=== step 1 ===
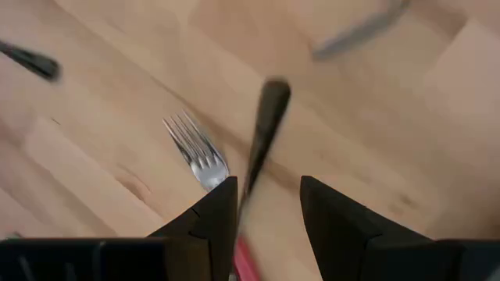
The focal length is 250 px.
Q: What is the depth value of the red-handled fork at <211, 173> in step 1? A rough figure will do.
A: 19 centimeters
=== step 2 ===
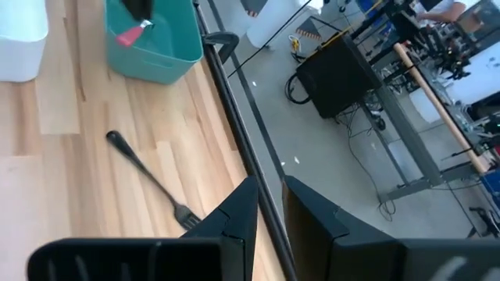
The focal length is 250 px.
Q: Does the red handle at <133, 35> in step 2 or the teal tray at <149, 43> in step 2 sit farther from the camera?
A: the teal tray
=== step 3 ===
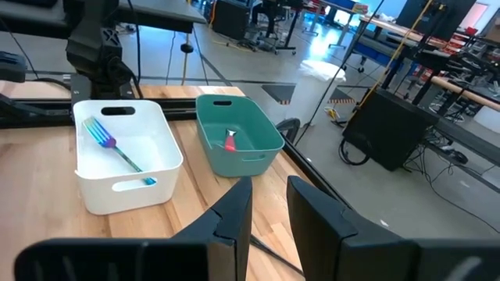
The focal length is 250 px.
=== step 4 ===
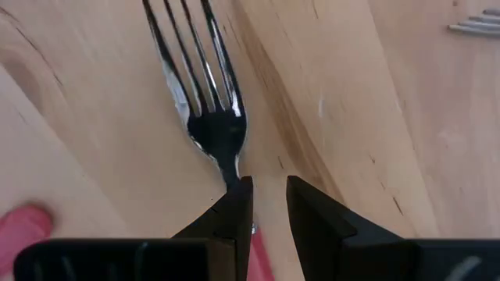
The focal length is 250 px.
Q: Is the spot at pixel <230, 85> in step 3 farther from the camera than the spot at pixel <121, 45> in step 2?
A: yep
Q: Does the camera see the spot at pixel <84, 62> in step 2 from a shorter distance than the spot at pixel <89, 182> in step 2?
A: nope
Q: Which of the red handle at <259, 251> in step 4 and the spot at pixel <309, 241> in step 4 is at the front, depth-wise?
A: the spot at pixel <309, 241> in step 4
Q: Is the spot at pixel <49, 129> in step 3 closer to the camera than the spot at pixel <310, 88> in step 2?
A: yep
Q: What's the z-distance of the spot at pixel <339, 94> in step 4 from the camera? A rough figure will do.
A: 11 centimeters
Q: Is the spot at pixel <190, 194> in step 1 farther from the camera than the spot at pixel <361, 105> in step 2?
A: nope
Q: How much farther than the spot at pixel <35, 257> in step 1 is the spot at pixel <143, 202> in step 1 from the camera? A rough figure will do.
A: 17 centimeters
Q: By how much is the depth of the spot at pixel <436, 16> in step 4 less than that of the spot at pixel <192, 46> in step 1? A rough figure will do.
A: 8 centimeters
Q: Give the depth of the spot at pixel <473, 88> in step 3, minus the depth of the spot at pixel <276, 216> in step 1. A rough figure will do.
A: 196 centimeters
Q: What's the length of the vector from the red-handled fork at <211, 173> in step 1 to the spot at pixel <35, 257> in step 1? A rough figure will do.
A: 16 centimeters
